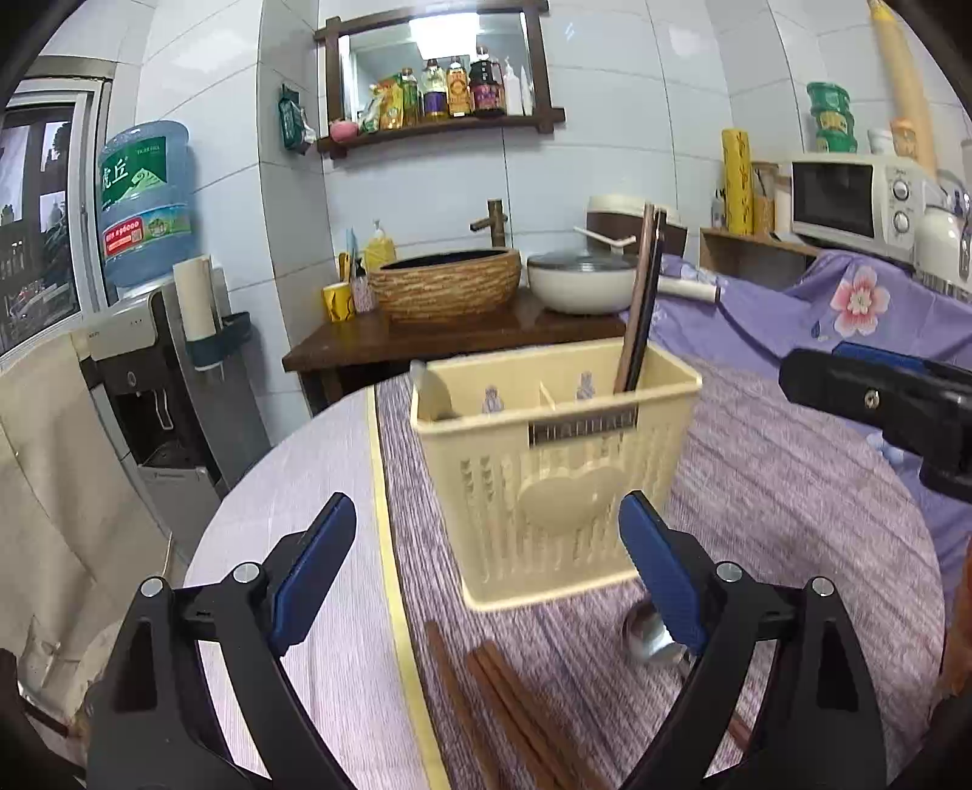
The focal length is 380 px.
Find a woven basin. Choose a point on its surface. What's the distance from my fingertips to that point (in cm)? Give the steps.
Where the fingertips would meet: pixel (485, 490), depth ≈ 13.1 cm
Woven basin: pixel (447, 291), depth ≈ 76.4 cm
Ahead = object depth - fingertip depth = 76.4 - 13.1 = 63.3 cm
Right of the fingertips ≈ -8.1 cm
Down from the fingertips ≈ -24.7 cm
Total distance = √(ahead² + right² + down²) = √(63.3² + (-8.1)² + (-24.7)²) = 68.4 cm
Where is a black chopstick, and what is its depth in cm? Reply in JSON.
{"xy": [652, 296], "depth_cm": 21.2}
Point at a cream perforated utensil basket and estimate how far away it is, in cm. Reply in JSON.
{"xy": [566, 480], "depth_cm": 17.3}
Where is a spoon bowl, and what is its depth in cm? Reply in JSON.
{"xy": [427, 383], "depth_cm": 19.8}
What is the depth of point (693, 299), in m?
0.70
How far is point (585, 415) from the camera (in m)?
0.16
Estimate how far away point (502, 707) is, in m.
0.15
